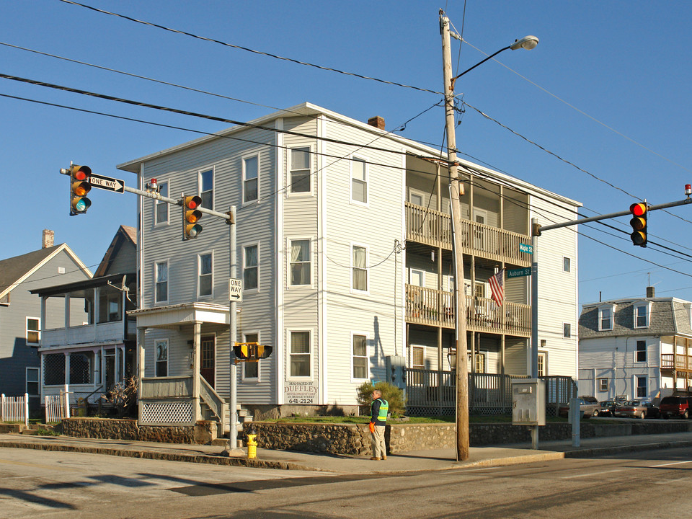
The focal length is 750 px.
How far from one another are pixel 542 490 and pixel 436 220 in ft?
59.5

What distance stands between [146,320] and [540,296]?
1821cm

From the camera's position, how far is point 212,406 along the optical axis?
24177 mm

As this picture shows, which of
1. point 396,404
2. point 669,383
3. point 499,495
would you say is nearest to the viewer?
point 499,495

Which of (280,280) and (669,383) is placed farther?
(669,383)

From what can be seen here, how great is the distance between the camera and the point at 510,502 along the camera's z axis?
442 inches

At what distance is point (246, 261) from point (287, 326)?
313cm

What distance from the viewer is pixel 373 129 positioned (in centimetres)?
2721

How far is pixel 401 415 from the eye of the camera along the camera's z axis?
81.8ft

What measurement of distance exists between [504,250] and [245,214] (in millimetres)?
11892

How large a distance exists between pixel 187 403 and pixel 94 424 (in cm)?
478

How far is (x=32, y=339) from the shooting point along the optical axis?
1784 inches

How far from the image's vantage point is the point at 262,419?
980 inches

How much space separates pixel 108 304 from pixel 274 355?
12.8 m

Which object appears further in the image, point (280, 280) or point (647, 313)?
point (647, 313)

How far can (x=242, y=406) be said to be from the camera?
85.3 feet

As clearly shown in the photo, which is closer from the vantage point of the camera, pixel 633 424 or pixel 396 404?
pixel 396 404

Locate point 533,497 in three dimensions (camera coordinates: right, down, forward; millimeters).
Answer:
(2919, 3703, 11706)

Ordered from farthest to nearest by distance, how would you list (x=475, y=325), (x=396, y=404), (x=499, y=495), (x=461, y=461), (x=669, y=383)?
(x=669, y=383) → (x=475, y=325) → (x=396, y=404) → (x=461, y=461) → (x=499, y=495)

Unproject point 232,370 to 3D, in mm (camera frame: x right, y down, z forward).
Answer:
(-2841, 2768, 18795)

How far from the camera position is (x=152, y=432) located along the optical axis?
24.7 meters

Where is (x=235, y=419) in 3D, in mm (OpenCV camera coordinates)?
(-2804, 4063, 19030)

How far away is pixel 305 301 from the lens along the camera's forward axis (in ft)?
82.8
